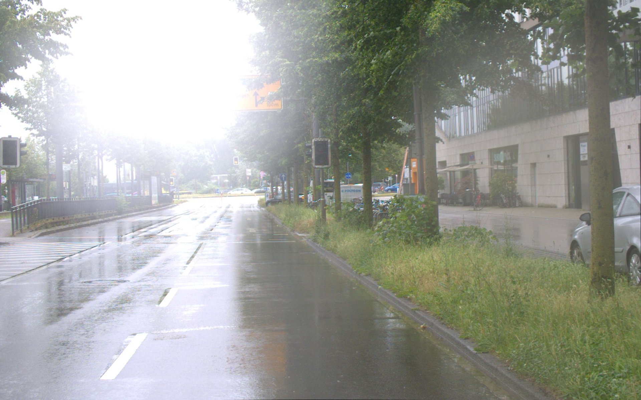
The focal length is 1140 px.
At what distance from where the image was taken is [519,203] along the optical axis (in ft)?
217

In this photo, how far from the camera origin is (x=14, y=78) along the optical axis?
27.8 m

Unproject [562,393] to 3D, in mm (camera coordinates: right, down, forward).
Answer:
(1632, 1315, 7646)

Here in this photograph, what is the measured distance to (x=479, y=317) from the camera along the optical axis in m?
11.3

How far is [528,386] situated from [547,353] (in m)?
0.58

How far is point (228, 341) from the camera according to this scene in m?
55.3

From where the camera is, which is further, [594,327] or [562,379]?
[594,327]

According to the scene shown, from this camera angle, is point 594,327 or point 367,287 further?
point 367,287

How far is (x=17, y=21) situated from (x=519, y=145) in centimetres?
4531

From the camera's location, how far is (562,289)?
1260 centimetres

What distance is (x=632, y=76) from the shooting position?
11192 mm

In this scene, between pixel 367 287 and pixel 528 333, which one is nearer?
pixel 528 333

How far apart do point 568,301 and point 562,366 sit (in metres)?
3.04

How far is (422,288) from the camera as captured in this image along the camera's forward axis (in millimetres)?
14598

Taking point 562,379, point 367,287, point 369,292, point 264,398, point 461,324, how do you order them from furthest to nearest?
1. point 264,398
2. point 369,292
3. point 367,287
4. point 461,324
5. point 562,379

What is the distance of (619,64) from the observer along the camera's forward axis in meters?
11.0

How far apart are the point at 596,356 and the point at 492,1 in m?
12.3

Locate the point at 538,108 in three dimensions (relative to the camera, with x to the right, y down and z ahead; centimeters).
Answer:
(379, -149, 1970)

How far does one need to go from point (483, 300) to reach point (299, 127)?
50.5 metres

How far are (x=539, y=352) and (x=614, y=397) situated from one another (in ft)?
6.04

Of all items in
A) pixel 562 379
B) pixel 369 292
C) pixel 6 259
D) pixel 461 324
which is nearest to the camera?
pixel 562 379

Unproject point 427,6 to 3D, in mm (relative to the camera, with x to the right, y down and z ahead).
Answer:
(2301, -3978, 24203)

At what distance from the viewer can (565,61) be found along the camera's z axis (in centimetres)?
1149
